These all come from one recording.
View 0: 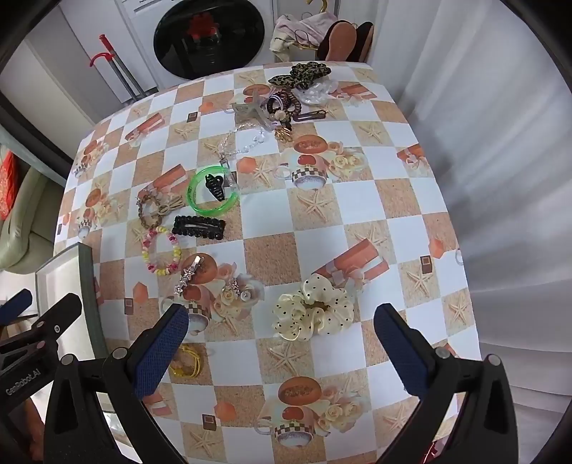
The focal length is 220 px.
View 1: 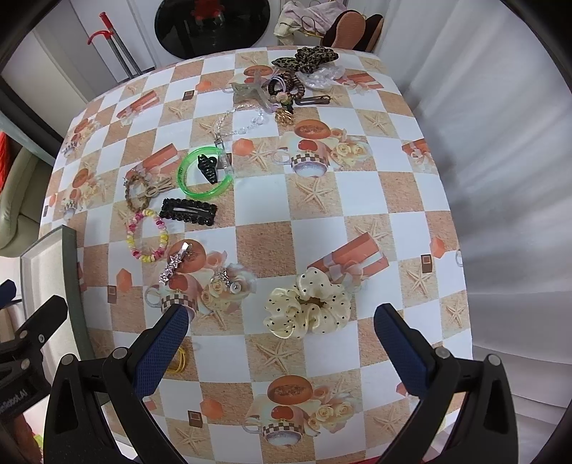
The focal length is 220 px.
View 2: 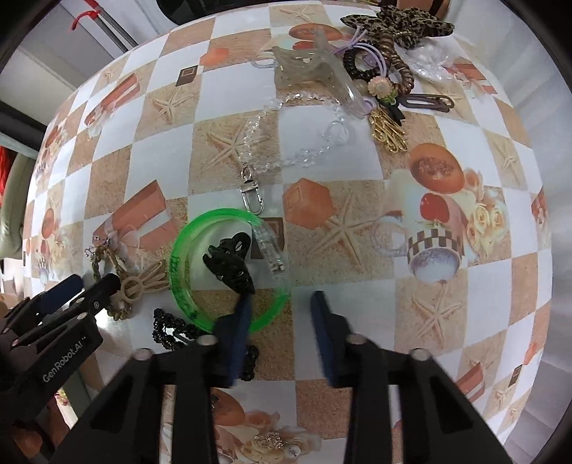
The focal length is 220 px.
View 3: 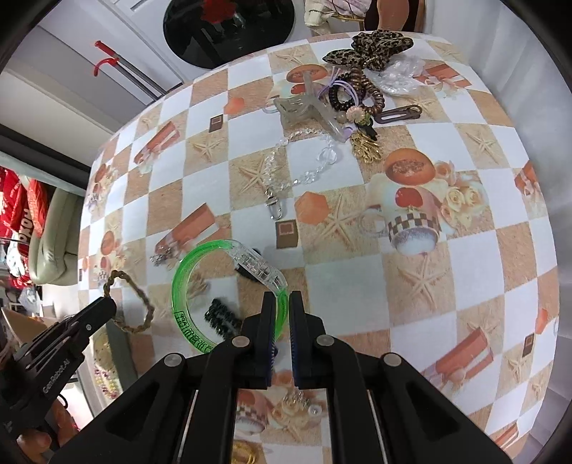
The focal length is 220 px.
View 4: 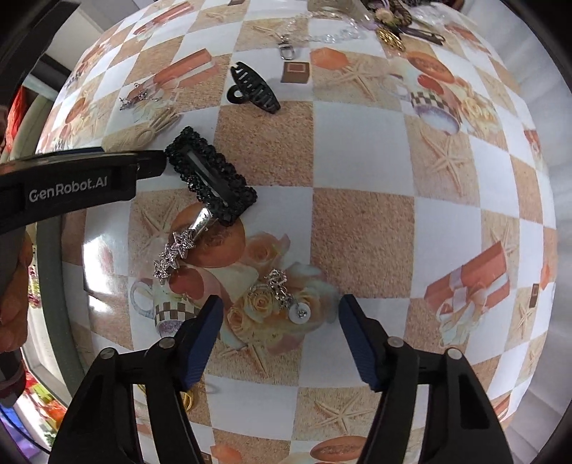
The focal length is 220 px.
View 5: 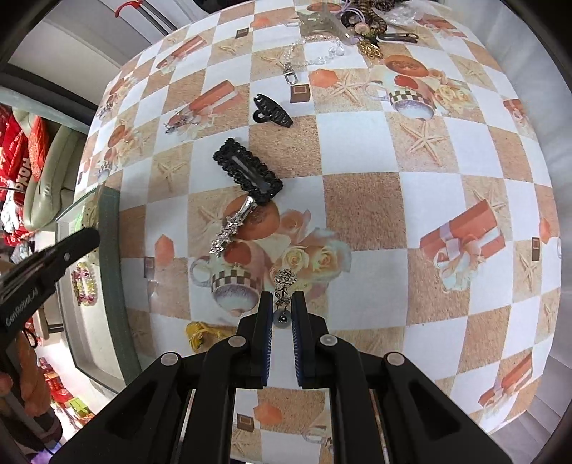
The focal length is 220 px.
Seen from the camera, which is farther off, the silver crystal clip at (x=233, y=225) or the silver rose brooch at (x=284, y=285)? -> silver crystal clip
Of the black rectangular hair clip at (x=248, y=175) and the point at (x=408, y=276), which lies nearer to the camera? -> point at (x=408, y=276)
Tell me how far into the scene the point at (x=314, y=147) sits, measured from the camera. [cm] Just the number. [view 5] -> 17.8
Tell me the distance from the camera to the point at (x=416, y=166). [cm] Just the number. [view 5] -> 15.5
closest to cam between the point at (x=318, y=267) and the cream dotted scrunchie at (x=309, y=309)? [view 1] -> cream dotted scrunchie at (x=309, y=309)
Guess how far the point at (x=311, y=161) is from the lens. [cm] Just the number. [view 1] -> 28.0
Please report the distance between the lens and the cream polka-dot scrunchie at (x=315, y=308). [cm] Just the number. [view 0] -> 23.2
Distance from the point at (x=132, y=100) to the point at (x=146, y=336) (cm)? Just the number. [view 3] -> 105.6
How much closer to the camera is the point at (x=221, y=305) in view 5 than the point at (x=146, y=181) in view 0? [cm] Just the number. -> 12.4
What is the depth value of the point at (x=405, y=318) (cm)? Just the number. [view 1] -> 24.1
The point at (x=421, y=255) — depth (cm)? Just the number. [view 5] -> 15.3
